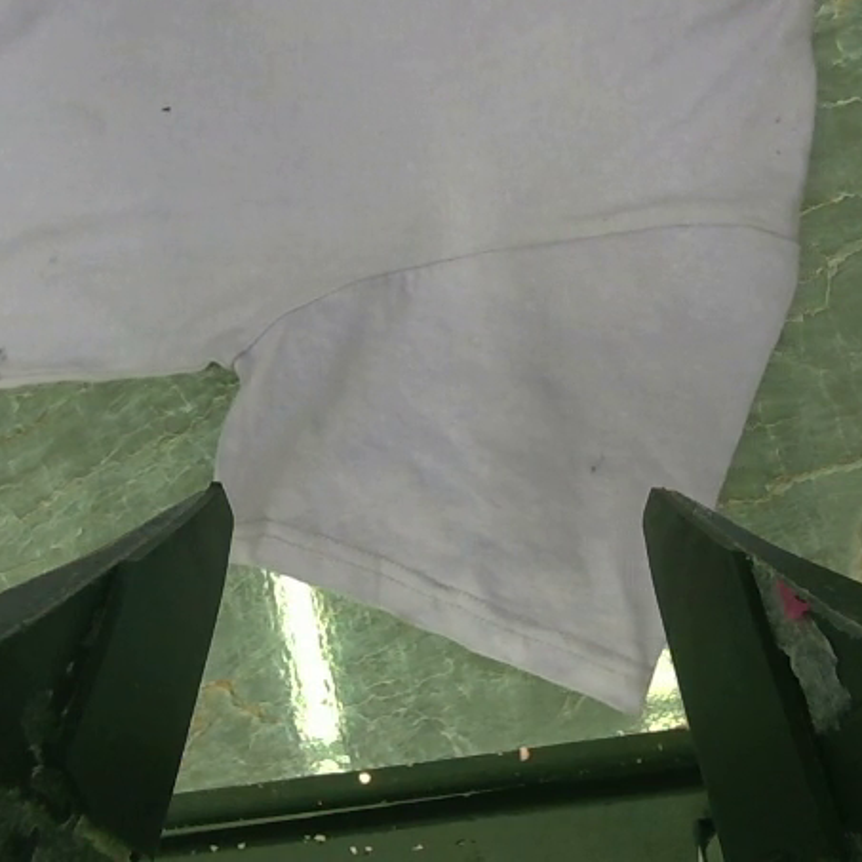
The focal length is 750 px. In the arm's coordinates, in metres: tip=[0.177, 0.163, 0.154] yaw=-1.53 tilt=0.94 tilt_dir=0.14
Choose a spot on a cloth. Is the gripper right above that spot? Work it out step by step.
Cloth: pixel (469, 196)
Where the gripper would land: (485, 483)
Gap right in the image ≈ -0.005 m
Gap up in the image ≈ 0.114 m
Image right, in the arm's axes = (cos(yaw), sin(yaw)) = (cos(-1.53), sin(-1.53)) = (0.041, -0.999)
Image up, in the arm's axes = (-sin(yaw), cos(yaw)) = (0.999, 0.041)
Move = gap right × image right + gap up × image up = -0.005 × (0.041, -0.999) + 0.114 × (0.999, 0.041) = (0.114, 0.010) m
New position = tip + move = (0.177, 0.163) + (0.114, 0.010) = (0.291, 0.173) m
Length of the move = √(0.114² + 0.010²) = 0.114 m
Lined up (within 0.02 m)? 0.114 ≥ 0.02, so no
